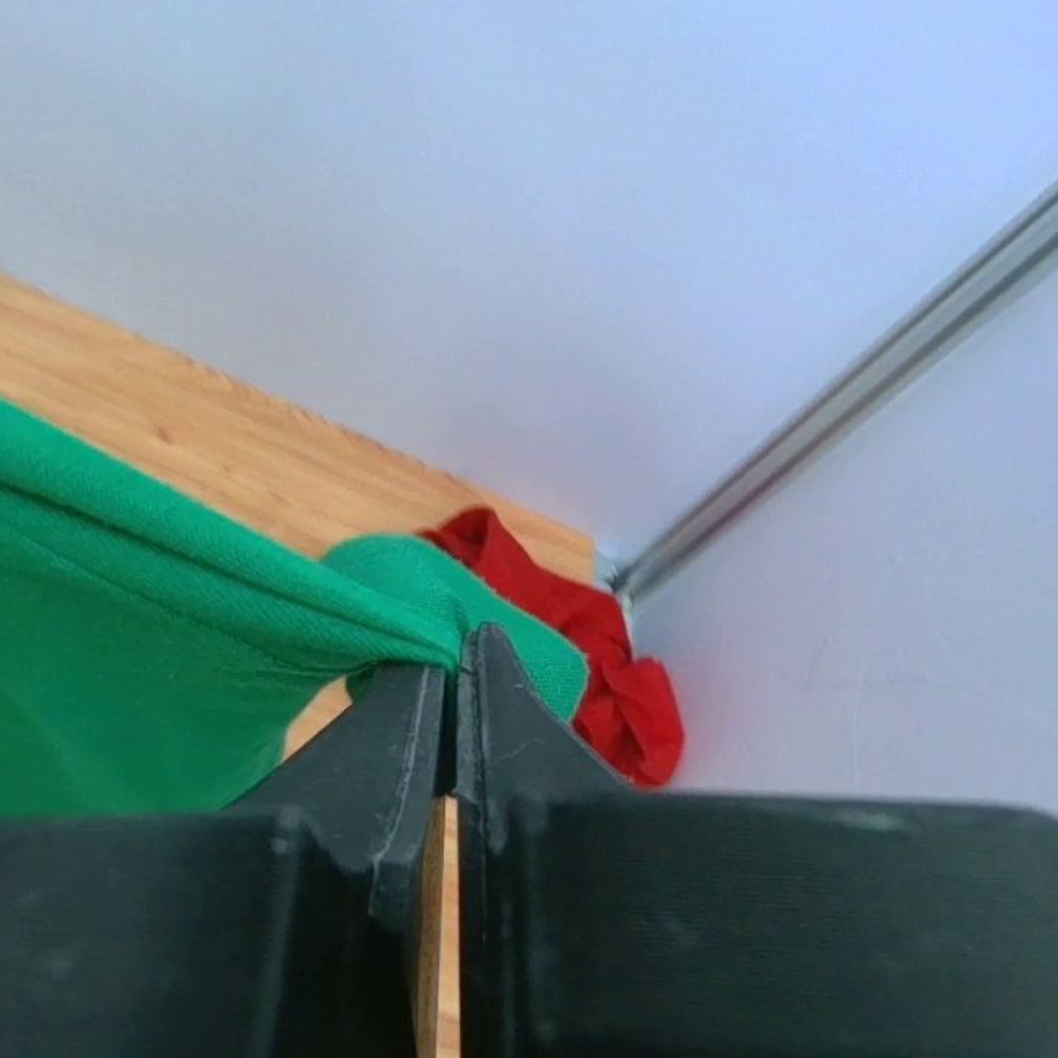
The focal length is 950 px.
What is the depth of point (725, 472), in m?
0.81
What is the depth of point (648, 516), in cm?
87.4
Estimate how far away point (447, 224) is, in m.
0.67
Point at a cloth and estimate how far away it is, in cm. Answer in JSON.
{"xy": [628, 717], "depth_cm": 74.7}
